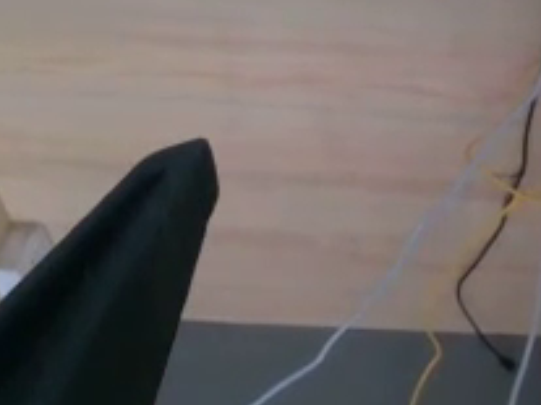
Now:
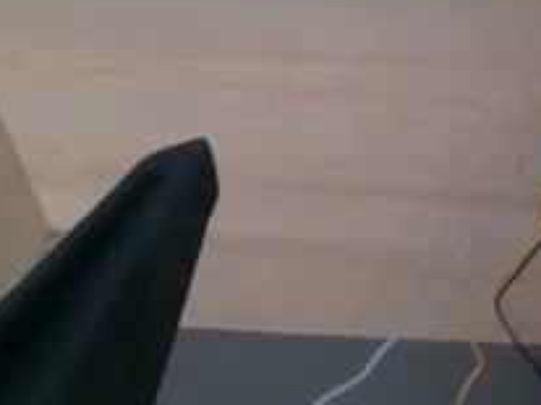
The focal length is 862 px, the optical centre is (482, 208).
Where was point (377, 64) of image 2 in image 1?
[325, 52]
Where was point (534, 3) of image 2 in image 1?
out of view
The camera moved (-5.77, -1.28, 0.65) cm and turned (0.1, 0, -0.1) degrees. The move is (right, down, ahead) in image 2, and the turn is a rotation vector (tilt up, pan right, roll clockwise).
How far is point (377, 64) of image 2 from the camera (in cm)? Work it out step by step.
In image 1: (325, 52)
Lens distortion: small
With the camera's turn undone = (325, 52) rotated by (-0.1, 0, 0.1) degrees = (325, 53)
Parallax in x = 325 - 377 = -52 px
Pixels from centre = 325 - 482 = -157 px
Depth = (focal length * move right - pixels from centre * move ahead) / parallax = (862 * (-5.77) - (-157) * 0.65) / (-52) = (-4973.74 - (-102.05)) / (-52) = -4871.69 / (-52) = 93.7 cm
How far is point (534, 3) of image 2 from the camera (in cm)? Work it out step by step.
In image 1: out of view, so can't triangulate
Estimated depth ~ 88.0 cm
